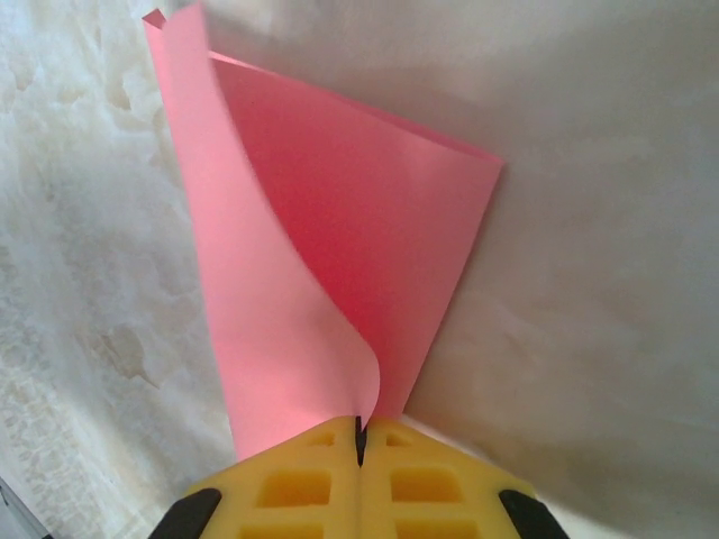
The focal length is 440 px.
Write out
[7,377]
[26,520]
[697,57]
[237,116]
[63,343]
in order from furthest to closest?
[26,520], [7,377], [63,343], [237,116], [697,57]

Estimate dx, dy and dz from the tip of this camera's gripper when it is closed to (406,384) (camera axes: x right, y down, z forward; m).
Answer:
(0.010, -0.011, 0.005)

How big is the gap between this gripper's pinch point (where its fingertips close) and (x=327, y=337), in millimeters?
28

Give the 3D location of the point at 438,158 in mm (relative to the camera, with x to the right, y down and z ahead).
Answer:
(14, -21, 79)

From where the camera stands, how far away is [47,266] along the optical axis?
0.22 m

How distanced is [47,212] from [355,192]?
0.587 feet

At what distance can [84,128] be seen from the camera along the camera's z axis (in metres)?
0.15

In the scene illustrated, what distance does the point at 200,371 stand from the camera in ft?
0.51

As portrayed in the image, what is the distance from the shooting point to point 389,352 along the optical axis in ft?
0.33

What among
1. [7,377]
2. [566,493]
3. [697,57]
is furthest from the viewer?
[7,377]

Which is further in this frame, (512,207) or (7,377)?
(7,377)

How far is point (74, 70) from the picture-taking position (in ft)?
0.48

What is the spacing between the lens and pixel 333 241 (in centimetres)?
10.1

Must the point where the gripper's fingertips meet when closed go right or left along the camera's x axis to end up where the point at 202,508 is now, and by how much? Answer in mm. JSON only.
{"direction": "left", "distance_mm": 22}

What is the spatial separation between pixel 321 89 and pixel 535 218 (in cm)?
4.9

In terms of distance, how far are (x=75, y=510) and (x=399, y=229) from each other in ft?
1.37

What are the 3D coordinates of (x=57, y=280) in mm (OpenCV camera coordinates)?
(-152, 3, 220)

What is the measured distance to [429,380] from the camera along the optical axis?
0.10 m

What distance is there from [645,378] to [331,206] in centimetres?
6.7

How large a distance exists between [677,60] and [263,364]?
0.381 feet

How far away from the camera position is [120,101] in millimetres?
136

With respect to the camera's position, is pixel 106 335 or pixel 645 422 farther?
pixel 106 335

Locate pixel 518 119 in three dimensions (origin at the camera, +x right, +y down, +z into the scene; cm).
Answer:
(2.5, -2.4, 6.9)

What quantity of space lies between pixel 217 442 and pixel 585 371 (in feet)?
0.45

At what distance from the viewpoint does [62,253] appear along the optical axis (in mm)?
204

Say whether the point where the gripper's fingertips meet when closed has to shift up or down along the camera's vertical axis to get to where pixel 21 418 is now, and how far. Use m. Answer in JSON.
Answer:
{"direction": "down", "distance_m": 0.091}
